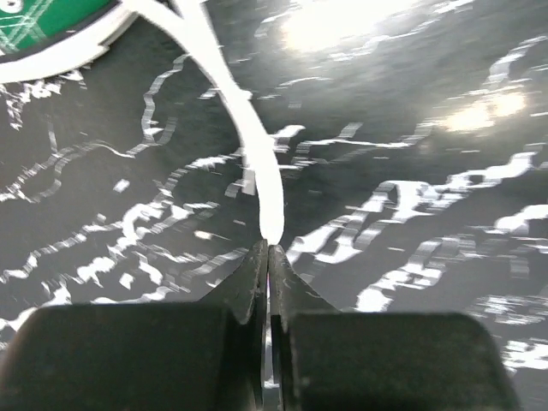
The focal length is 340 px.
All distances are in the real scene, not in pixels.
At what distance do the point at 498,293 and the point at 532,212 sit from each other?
56 millimetres

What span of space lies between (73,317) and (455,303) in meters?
0.24

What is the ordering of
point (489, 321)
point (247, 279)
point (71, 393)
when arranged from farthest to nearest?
point (489, 321) > point (247, 279) > point (71, 393)

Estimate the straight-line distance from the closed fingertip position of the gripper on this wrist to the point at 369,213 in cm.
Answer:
8.1

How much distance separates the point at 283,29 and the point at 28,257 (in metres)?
0.23

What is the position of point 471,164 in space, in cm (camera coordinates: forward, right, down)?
(18.8, 11.2, -2.5)

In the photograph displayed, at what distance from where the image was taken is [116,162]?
0.20 metres

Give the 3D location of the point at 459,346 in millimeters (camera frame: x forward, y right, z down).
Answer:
(33, 18, 14)

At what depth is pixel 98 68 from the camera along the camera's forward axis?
0.608ft

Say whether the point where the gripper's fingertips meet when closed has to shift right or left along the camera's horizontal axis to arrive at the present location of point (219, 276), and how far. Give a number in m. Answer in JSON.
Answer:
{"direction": "left", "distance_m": 0.035}

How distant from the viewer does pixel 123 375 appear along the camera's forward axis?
0.03 metres

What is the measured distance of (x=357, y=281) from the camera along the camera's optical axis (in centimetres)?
21.8

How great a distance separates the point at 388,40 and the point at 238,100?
8.4 cm

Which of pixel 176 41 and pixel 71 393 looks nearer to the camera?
pixel 71 393

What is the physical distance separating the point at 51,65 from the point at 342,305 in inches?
8.57

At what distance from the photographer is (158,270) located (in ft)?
0.74

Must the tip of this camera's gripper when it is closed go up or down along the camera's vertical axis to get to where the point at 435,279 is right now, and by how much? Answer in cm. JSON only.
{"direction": "down", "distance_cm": 2.7}

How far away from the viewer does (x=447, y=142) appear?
18.5 cm

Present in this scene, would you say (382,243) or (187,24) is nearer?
(187,24)

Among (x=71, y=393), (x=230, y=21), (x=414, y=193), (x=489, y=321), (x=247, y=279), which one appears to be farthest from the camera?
(x=489, y=321)

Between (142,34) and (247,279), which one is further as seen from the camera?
(142,34)

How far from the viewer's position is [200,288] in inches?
9.00

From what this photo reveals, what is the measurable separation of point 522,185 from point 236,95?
17.1cm

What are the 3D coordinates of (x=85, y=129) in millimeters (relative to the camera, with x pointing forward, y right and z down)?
(197, -113, -47)

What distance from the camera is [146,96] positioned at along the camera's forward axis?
0.619 feet

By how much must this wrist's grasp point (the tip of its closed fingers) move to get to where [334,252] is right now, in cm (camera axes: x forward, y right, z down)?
(6.3, 3.9, 0.8)

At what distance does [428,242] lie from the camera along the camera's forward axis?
0.675 ft
